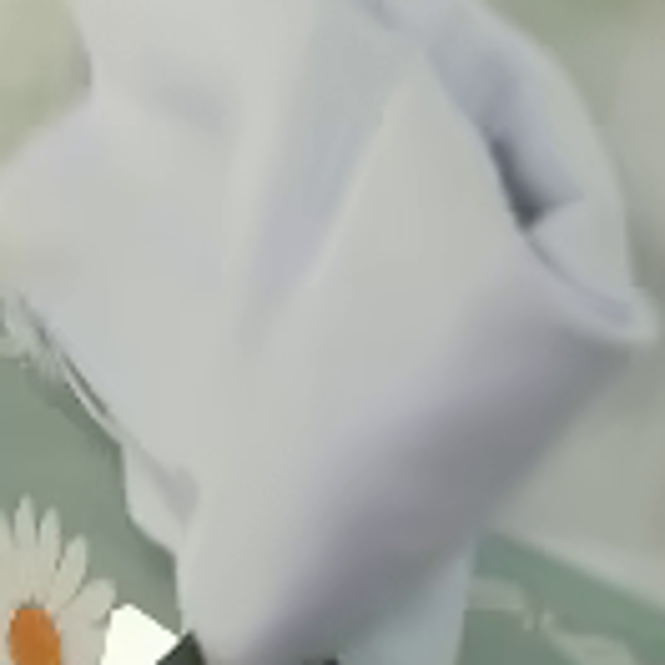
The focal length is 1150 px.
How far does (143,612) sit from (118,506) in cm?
4.2

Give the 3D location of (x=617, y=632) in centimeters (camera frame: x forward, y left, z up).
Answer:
(29.5, -7.2, -7.6)

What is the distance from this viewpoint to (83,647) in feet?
1.50

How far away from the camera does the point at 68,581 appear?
46.1 centimetres

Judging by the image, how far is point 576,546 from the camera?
30.2cm

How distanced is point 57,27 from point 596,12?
232 millimetres

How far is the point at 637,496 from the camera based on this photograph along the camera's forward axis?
29.1 centimetres

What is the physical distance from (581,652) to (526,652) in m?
0.02

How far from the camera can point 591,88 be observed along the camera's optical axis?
0.972ft

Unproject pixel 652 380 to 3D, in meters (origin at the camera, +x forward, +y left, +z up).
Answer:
(0.288, -0.077, -0.012)

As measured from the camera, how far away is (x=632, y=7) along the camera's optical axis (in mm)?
289

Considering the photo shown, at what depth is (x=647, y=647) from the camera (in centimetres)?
29.0

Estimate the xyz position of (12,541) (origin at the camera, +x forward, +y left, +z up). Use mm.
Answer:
(489, 139, -91)

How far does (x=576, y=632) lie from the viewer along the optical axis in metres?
0.30

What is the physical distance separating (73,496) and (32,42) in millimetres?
181

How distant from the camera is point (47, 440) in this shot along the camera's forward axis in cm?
46.6
